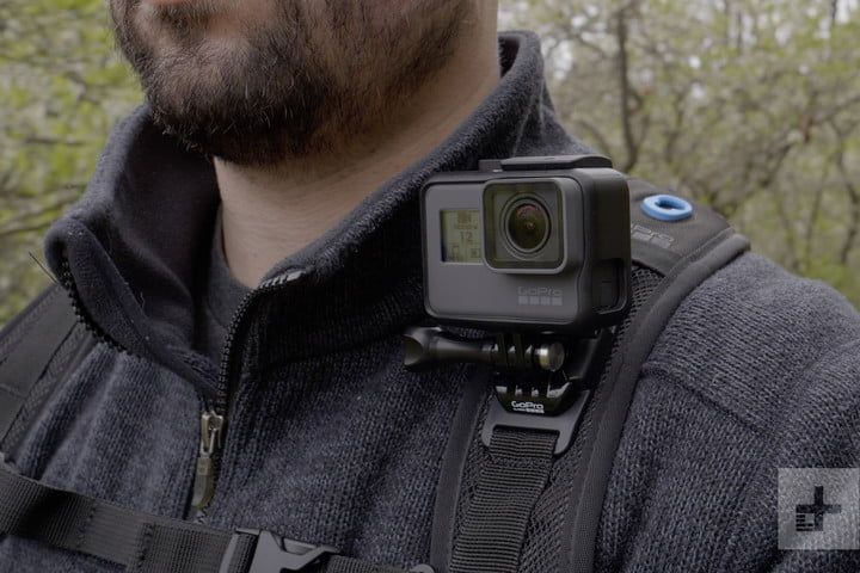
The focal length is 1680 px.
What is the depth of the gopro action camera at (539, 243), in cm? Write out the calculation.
Endpoints: (422, 243), (630, 243)
Real size ≈ 5.6 cm
Apparent size = 630 − 422 = 208 px
Depth = focal length × real size ÷ apparent size = 1680 × 5.6 ÷ 208 = 45.2 cm
